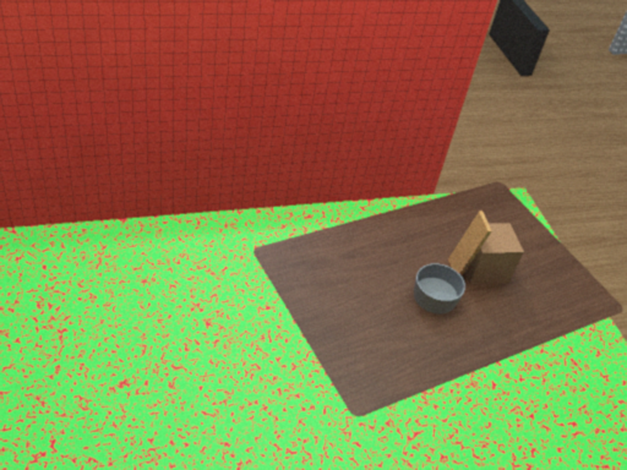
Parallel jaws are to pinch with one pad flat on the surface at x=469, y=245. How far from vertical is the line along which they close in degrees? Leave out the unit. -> 79
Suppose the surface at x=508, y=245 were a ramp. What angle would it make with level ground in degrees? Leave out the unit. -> 1
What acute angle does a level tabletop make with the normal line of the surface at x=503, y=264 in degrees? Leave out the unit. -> 0
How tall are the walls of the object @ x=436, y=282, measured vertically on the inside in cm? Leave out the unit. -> 2.7
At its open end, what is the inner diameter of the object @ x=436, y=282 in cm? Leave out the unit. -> 6.9
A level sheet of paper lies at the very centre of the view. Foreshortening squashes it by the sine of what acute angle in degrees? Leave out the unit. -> 44
